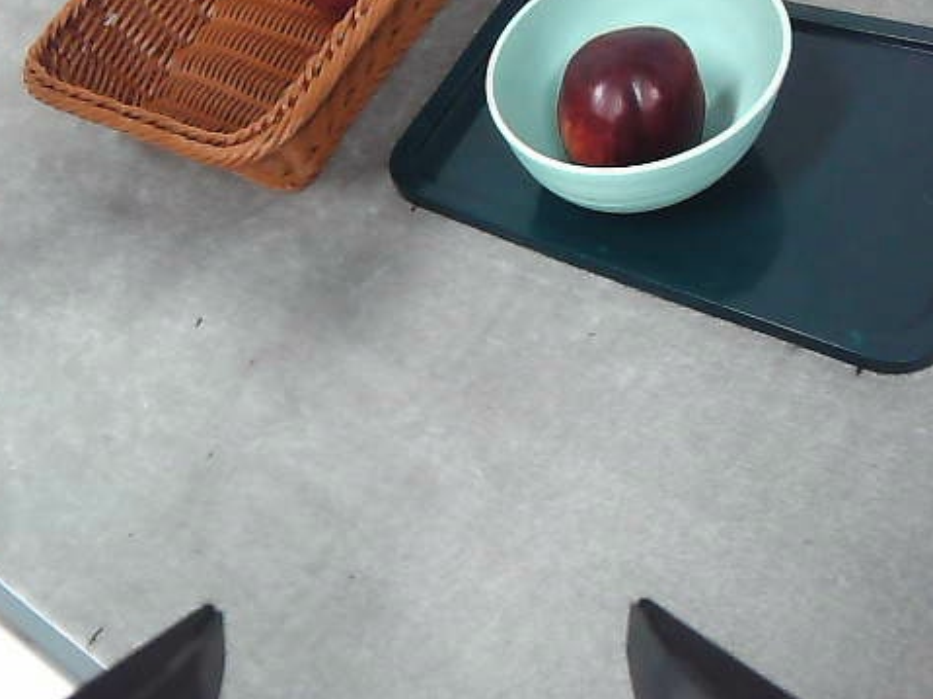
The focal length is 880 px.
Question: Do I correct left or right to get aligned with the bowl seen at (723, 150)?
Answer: right

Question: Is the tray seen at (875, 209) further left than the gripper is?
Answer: no

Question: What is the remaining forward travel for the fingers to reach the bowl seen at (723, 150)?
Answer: about 24.3 cm

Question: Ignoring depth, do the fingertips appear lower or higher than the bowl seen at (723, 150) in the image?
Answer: lower

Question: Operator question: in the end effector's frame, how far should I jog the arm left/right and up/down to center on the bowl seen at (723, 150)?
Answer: 11.3 cm to the right; 4.7 cm up

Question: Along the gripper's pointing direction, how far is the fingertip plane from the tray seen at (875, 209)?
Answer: about 25.9 cm

